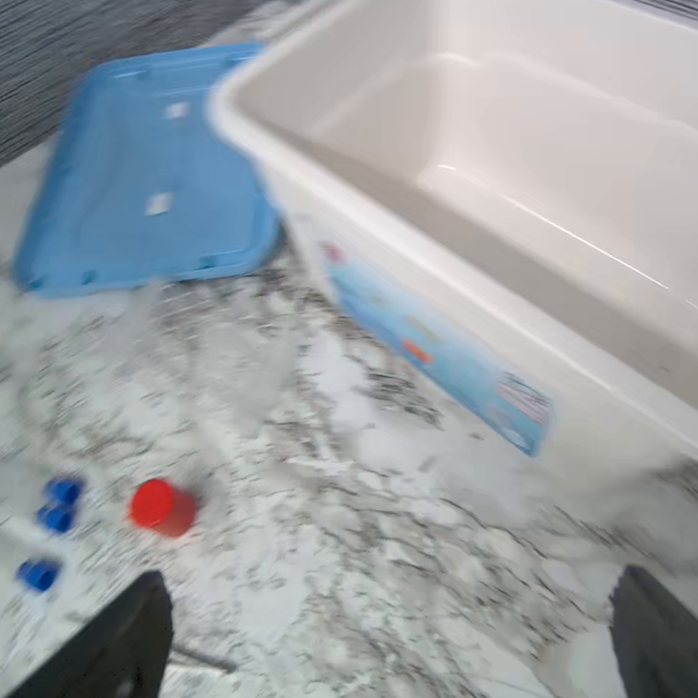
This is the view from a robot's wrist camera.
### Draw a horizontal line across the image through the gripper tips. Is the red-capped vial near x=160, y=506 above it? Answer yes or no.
Yes

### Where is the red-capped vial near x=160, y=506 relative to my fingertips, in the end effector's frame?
Left by 5.4 inches / down by 5.6 inches / forward by 6.3 inches

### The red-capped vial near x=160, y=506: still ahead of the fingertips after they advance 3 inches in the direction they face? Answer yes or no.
Yes

